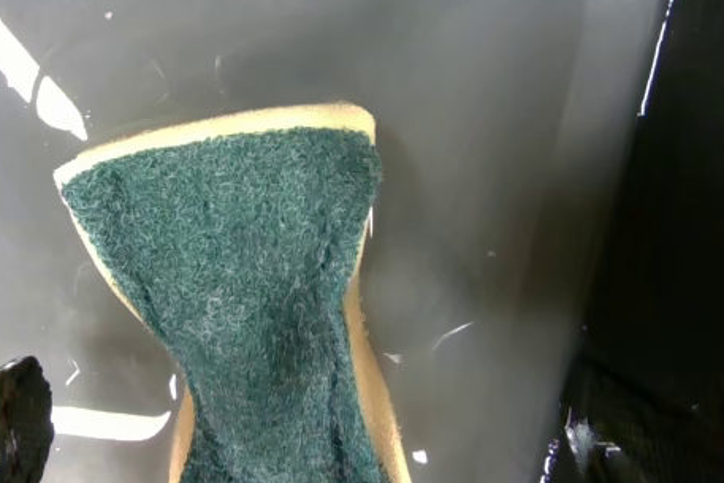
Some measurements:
Question: Up or down from the gripper's aim in the wrist cam: how far to the sponge, in inches? Number only. Positive means up.
Answer: 1.4

Question: Find the left/right offset of the sponge relative to the tips of the gripper. (Unit: inches) Number only. Positive means right.
Answer: -0.5

